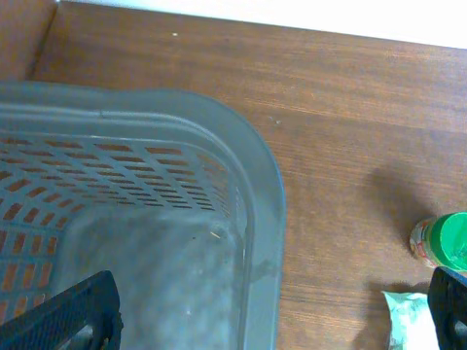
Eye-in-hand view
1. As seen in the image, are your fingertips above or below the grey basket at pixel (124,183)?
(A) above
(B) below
(B)
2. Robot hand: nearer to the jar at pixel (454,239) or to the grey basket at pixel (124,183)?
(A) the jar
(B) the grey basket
(B)
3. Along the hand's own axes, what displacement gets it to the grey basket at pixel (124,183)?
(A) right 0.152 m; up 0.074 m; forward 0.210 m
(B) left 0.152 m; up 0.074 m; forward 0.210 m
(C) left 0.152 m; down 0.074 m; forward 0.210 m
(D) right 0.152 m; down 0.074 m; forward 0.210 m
(C)
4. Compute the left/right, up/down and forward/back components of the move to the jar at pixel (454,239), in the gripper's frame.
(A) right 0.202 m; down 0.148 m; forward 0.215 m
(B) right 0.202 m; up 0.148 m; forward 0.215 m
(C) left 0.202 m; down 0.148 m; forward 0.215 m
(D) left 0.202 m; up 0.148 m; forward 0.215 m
(A)
